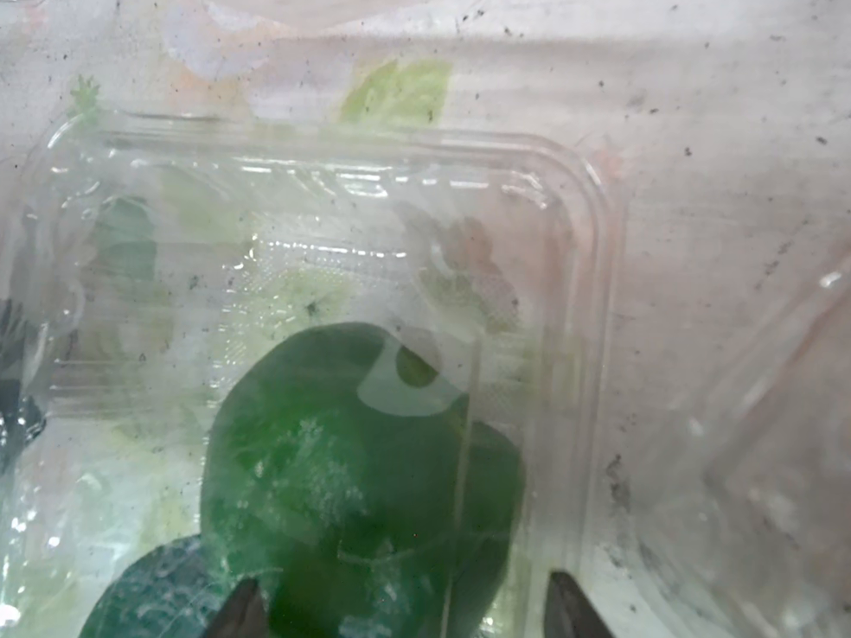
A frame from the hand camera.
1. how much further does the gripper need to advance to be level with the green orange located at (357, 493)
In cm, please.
approximately 2.0 centimetres
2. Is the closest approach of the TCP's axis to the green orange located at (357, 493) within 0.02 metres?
yep
